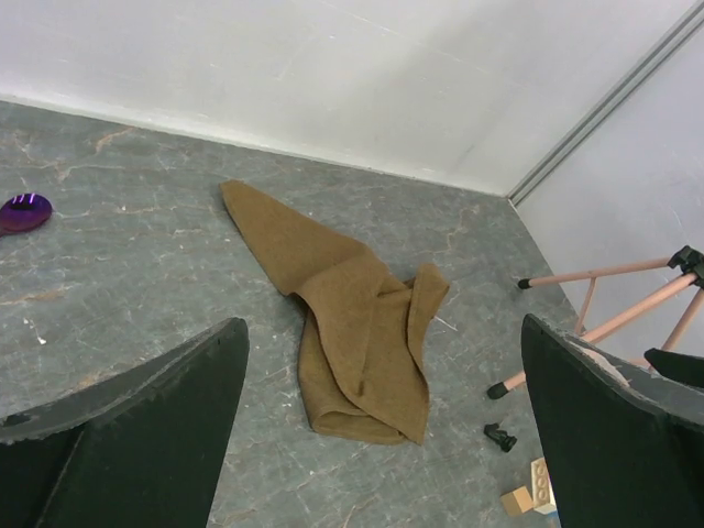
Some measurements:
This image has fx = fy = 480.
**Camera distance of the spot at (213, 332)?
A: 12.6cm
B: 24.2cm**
A: 12.6cm

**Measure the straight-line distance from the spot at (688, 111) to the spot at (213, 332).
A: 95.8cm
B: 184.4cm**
A: 95.8cm

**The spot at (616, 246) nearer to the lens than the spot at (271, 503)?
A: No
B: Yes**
A: No

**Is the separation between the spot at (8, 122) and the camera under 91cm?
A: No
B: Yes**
B: Yes

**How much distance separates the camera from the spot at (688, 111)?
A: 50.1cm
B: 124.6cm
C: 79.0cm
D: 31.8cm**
C: 79.0cm

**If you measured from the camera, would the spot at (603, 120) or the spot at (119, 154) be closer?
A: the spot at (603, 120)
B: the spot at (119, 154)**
B: the spot at (119, 154)

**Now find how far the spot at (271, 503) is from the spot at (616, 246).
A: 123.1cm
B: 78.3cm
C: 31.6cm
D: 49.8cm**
B: 78.3cm

